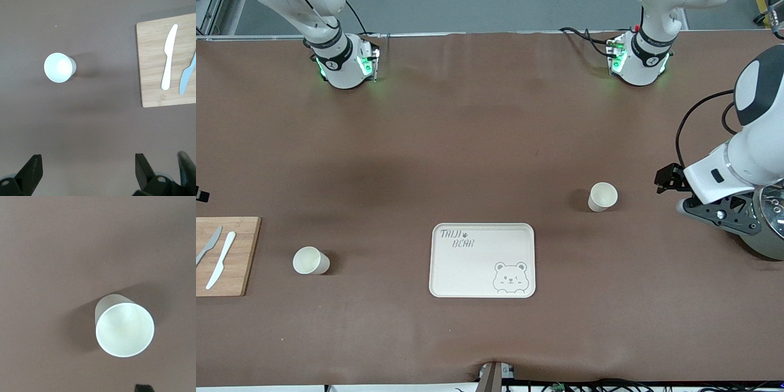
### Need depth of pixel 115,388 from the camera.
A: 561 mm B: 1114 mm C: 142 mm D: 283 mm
A

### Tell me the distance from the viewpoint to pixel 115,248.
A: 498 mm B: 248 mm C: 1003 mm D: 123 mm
A

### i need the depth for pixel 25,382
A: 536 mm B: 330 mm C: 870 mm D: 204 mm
A

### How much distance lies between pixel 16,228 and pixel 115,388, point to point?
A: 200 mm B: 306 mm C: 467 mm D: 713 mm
B

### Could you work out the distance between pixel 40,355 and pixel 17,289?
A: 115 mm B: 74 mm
A

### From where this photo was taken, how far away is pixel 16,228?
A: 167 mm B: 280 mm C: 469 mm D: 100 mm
C

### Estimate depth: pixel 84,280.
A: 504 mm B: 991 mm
A

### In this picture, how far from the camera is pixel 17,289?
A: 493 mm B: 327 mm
A

